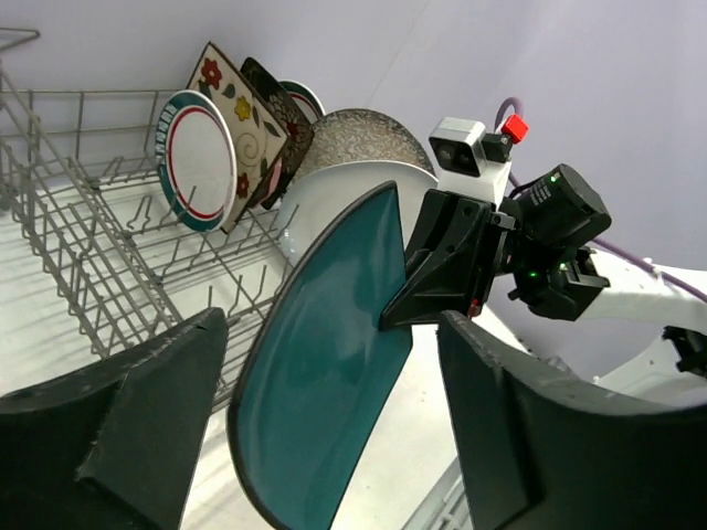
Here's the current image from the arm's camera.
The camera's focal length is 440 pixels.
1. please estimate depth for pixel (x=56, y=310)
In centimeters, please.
55.2 centimeters or so.
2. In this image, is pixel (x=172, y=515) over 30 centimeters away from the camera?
no
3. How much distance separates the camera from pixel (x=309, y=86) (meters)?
0.889 meters from the camera.
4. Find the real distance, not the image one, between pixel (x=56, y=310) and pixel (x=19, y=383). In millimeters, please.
The distance is about 101 millimeters.
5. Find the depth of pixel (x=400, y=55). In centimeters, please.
That's 99.6 centimeters.
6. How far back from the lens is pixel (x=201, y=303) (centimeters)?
Close to 64.8 centimeters.
